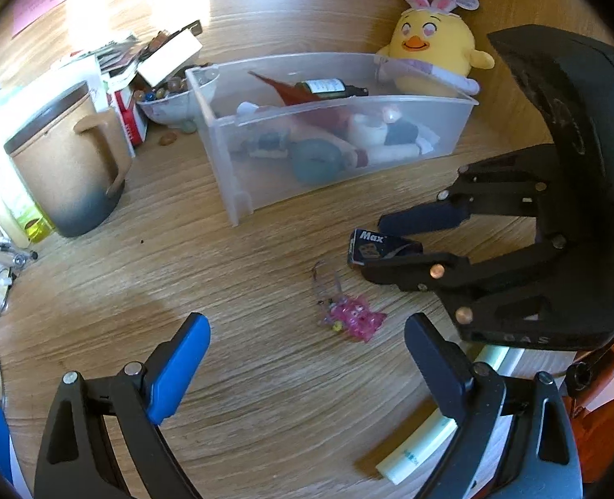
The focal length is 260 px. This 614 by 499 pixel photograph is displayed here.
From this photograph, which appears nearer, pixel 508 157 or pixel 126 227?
pixel 508 157

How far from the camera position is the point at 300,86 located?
237 millimetres

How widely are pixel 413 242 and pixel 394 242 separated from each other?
0.014 metres

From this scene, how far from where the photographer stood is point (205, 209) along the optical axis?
17.9 centimetres

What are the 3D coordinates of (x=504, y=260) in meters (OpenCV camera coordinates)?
(0.081, 0.005, 0.082)

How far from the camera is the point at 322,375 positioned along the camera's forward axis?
11.6cm

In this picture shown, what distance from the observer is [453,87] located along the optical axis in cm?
20.2

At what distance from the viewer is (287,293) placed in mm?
143

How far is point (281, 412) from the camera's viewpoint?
104 mm

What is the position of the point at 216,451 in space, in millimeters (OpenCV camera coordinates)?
(-44, 98, 88)

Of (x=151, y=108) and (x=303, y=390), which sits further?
(x=151, y=108)

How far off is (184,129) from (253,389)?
0.275 m

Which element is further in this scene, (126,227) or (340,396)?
(126,227)

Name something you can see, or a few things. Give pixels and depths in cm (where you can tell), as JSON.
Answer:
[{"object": "clear bin", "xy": [410, 102]}, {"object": "pink trinket", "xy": [355, 320], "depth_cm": 13.2}]

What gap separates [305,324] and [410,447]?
0.086 m

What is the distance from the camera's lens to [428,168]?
0.733 feet

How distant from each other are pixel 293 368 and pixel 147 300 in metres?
0.098

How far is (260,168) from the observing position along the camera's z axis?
14.7 cm
